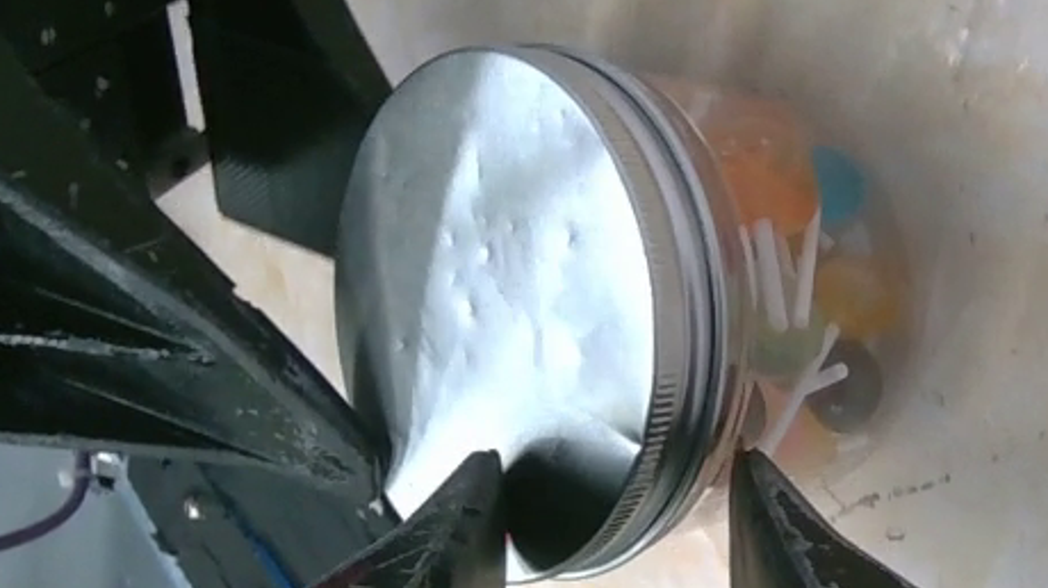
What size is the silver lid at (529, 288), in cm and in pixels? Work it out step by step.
True span ≈ 7.5 cm
Edges: (519, 48), (543, 576)
Apparent span = √((543 − 519)² + (576 − 48)²) = 529 px
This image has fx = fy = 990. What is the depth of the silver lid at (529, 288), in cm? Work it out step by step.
Depth = focal length × true span ÷ apparent span = 990 × 7.5 ÷ 529 = 14.0 cm
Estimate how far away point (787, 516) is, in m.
0.113
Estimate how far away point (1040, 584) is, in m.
0.161
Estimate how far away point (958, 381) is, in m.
0.169
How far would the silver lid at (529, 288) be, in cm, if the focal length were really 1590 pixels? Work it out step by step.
Depth = focal length × true span ÷ apparent span = 1590 × 7.5 ÷ 529 = 22.5 cm
